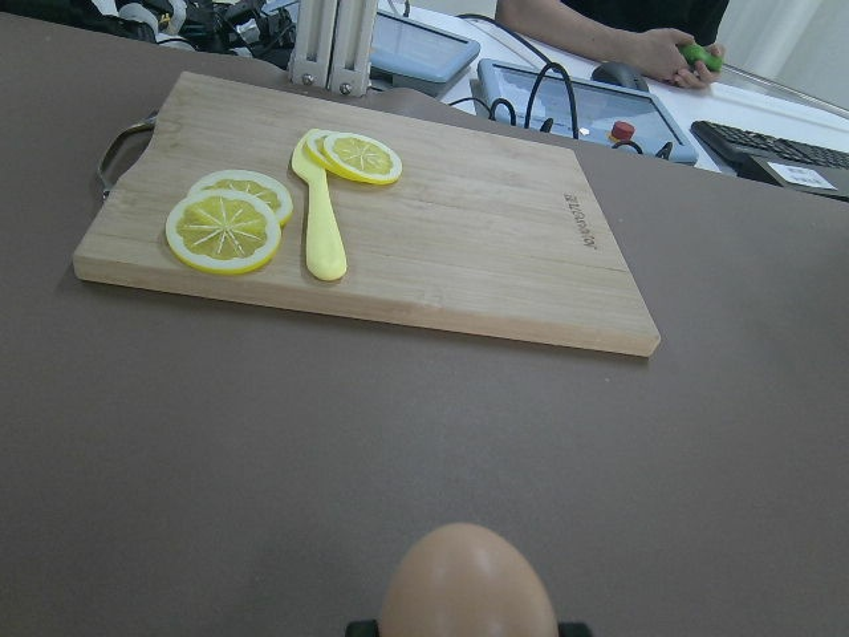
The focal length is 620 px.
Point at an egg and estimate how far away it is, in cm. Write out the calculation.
Location: (460, 584)
Endpoints: (391, 579), (539, 579)
Apparent size = 539 - 391 = 148 px
True size ≈ 3.9 cm
Distance = focal length * true size / apparent size = 620 * 3.9 / 148 = 16.3 cm
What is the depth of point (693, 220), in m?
0.536
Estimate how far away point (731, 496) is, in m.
0.315
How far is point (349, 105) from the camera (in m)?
0.503
